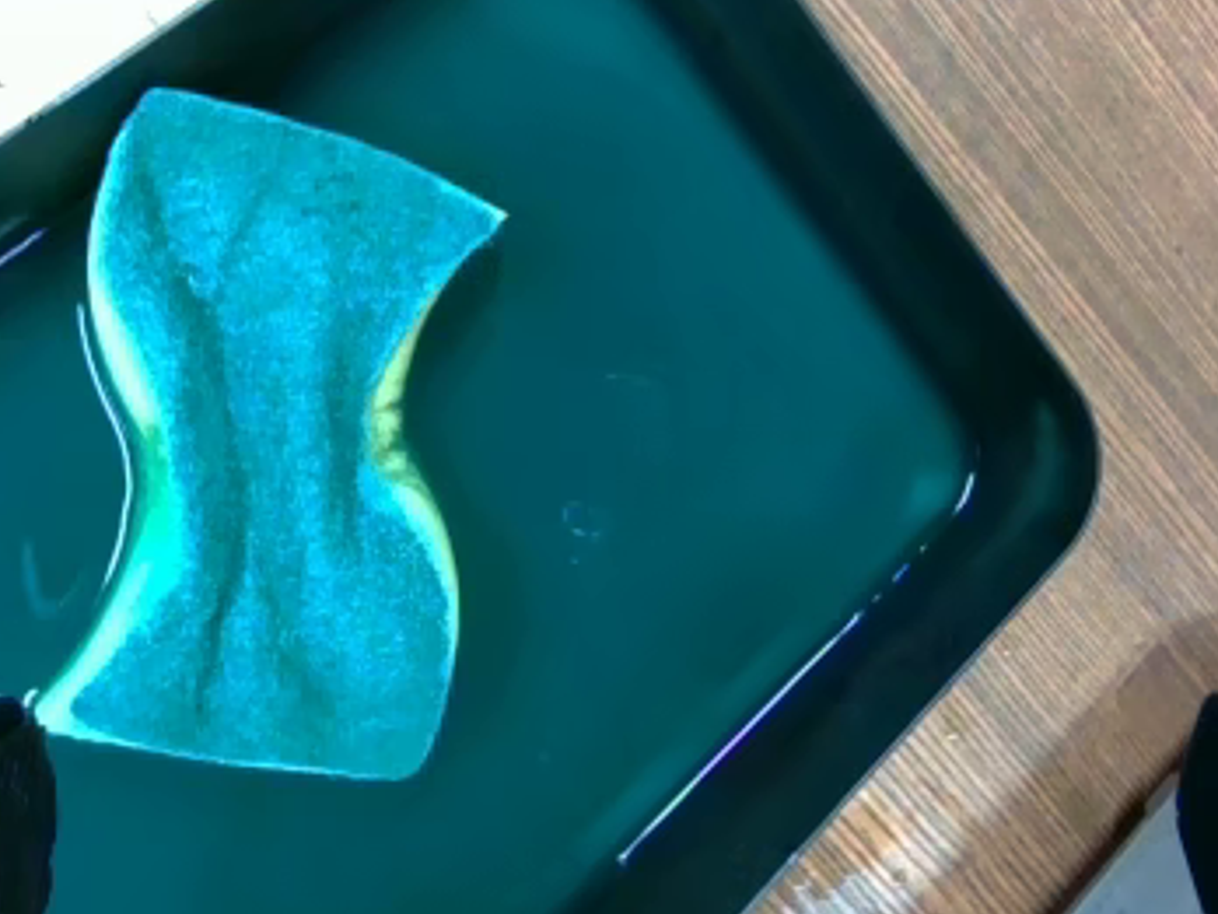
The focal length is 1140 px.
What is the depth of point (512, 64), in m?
0.246
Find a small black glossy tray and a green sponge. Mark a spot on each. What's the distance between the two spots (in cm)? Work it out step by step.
Small black glossy tray: pixel (750, 425), depth ≈ 25.8 cm
Green sponge: pixel (278, 243), depth ≈ 19.6 cm
Gap across the image ≈ 9.5 cm
Depth gap = 25.8 - 19.6 = 6.2 cm
Distance = sqrt(gap across the image^2 + depth gap^2) = sqrt(9.5^2 + 6.2^2) = 11.3 cm
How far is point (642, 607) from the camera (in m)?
0.248
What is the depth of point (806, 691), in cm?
25.2
